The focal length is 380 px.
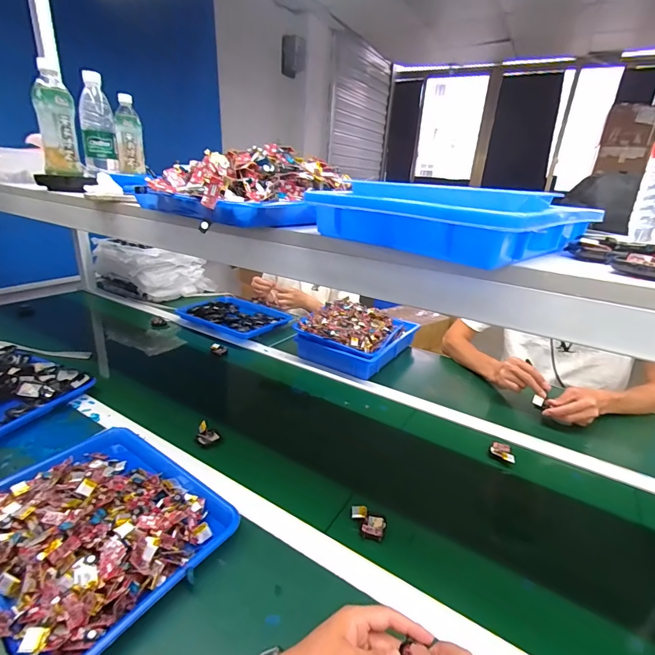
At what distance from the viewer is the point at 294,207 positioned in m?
0.424

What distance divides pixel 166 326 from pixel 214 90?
1.657 metres

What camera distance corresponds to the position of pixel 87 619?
39.9 cm

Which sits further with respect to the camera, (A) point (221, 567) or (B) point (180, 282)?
(B) point (180, 282)

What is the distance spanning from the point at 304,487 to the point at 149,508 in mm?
311

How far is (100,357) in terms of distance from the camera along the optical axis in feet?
5.081

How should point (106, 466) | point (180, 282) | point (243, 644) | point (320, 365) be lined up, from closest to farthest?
1. point (243, 644)
2. point (106, 466)
3. point (320, 365)
4. point (180, 282)

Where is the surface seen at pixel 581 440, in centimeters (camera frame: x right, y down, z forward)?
(54.1, 24.0, 80.1)

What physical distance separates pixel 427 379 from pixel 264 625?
0.734 metres

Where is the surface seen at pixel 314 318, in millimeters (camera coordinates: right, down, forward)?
(-36, -26, 1063)

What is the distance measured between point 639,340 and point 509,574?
37.8 centimetres

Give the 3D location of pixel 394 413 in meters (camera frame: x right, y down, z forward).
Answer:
(0.146, 0.189, 0.826)

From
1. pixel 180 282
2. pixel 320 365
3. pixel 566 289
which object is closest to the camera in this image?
pixel 566 289

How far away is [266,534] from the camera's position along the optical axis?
0.523 metres

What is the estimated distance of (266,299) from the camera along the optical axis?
1.362m

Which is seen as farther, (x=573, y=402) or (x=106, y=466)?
(x=573, y=402)

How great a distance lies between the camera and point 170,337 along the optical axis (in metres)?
1.430

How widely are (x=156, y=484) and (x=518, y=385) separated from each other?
74.5 cm

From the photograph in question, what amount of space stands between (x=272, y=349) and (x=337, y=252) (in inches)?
27.67

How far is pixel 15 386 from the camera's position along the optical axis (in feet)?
2.554

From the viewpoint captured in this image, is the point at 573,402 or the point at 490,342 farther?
the point at 490,342

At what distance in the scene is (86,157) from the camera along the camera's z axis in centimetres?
77.4

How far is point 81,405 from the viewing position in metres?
0.766
